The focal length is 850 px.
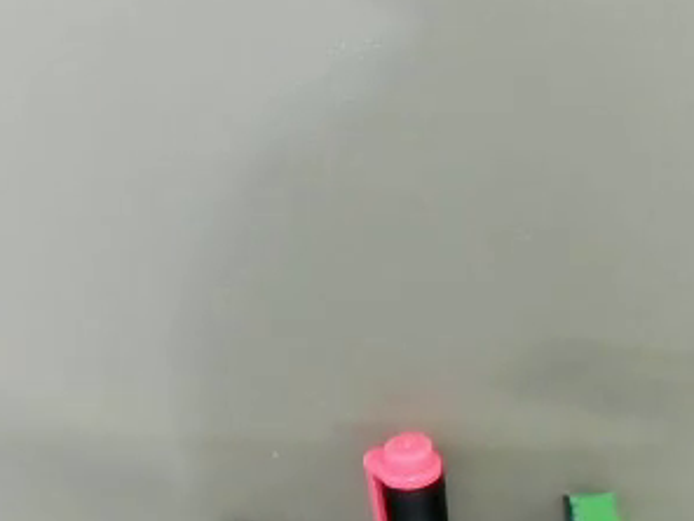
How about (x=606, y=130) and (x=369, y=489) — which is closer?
(x=606, y=130)

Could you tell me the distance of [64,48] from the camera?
12.6 centimetres

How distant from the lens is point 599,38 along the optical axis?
120 mm

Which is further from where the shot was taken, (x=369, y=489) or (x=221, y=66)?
(x=369, y=489)

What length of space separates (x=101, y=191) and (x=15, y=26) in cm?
3.0

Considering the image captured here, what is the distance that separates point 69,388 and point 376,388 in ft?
0.180

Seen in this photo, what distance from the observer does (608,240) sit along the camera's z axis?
130mm

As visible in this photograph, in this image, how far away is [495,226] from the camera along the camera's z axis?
0.428 feet

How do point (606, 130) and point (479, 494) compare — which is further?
point (479, 494)

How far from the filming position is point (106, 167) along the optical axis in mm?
132

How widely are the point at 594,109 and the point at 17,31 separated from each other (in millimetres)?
90

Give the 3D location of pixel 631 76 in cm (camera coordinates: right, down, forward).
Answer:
(4.2, -2.8, 12.1)

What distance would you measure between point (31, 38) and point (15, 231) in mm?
32

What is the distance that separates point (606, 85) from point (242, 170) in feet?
0.186

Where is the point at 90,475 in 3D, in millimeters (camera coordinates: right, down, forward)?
(-49, 40, 151)

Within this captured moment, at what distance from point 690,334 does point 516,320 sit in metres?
0.030

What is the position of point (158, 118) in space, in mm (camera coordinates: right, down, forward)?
(-29, -22, 128)

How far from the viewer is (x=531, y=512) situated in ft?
0.485

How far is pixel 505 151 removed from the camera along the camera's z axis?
127 millimetres

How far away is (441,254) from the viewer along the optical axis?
5.22 inches

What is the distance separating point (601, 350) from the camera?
0.447ft
